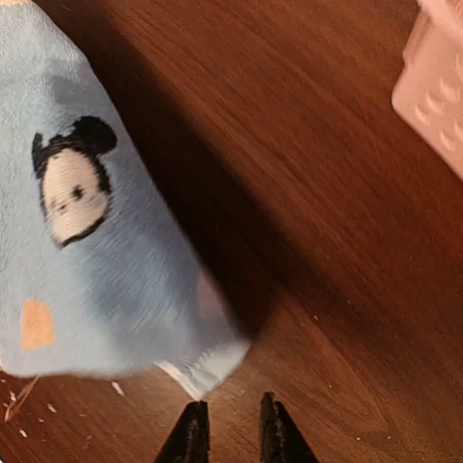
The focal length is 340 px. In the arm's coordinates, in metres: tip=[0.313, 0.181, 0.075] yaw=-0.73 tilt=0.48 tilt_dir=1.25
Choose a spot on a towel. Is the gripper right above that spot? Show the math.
Towel: at (1, 114)
Where the gripper would land: (261, 353)
Gap right in the picture ≈ -0.128 m
Gap up in the picture ≈ 0.125 m
Picture right, in the arm's axes = (cos(yaw), sin(yaw)) = (cos(-0.73), sin(-0.73)) = (0.745, -0.667)
Picture up, in the arm's axes = (-sin(yaw), cos(yaw)) = (0.667, 0.745)
Move = gap right × picture right + gap up × picture up = -0.128 × (0.745, -0.667) + 0.125 × (0.667, 0.745) = (-0.012, 0.179) m
New position = tip + move = (0.313, 0.181) + (-0.012, 0.179) = (0.301, 0.360) m
Length of the move = √((-0.012)² + 0.179²) = 0.179 m
Lined up (within 0.02 m)? 0.179 ≥ 0.02, so no
